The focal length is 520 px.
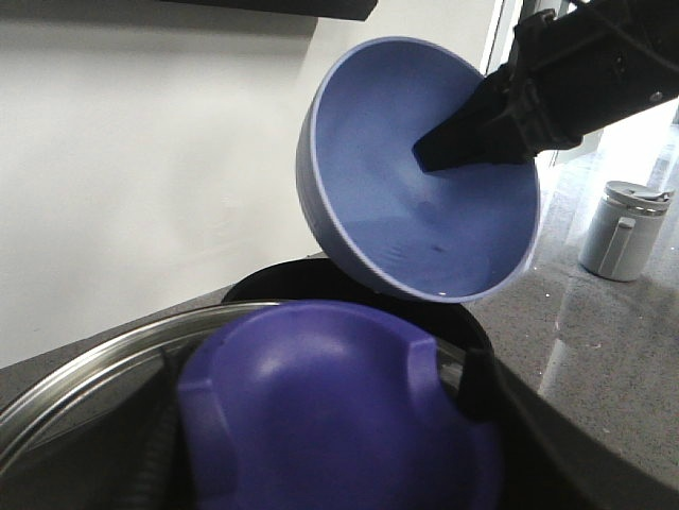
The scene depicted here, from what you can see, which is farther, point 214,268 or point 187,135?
point 214,268

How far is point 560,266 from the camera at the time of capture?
765 mm

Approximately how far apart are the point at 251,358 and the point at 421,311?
315 mm

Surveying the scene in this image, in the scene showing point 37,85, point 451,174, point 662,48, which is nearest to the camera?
point 662,48

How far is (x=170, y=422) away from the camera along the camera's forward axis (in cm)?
8.3

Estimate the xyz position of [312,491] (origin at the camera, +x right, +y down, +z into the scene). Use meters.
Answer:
(-0.004, 0.041, 0.084)

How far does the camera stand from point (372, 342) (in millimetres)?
105

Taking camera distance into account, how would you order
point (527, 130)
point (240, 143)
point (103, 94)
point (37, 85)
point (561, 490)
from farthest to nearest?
point (240, 143)
point (103, 94)
point (37, 85)
point (527, 130)
point (561, 490)

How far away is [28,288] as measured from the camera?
42.1 cm

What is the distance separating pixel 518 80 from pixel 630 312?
19.58 inches

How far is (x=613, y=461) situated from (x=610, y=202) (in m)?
0.735

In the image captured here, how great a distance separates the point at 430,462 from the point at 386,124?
0.257m

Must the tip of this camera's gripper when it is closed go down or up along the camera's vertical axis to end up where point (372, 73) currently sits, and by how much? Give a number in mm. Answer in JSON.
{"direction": "up", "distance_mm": 123}

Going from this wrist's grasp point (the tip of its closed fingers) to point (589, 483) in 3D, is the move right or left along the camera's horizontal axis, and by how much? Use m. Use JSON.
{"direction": "right", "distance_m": 0.033}

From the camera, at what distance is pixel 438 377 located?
0.100 meters

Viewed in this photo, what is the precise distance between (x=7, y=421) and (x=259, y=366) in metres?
0.109

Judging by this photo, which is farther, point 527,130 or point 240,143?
point 240,143

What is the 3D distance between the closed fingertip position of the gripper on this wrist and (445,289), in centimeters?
16.5

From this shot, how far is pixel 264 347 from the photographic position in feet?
0.333

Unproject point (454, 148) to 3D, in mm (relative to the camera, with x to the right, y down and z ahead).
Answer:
(71, -53, 326)

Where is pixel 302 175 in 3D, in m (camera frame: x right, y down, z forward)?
(-0.018, -0.028, 0.257)

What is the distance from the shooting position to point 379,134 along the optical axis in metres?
0.324

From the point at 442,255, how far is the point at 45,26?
12.01 inches

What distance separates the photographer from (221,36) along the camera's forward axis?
0.461 metres

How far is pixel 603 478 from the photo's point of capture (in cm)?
7.0

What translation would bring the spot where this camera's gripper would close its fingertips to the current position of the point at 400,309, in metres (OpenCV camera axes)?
(0.048, 0.027, 0.294)

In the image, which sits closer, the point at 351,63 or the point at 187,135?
the point at 351,63
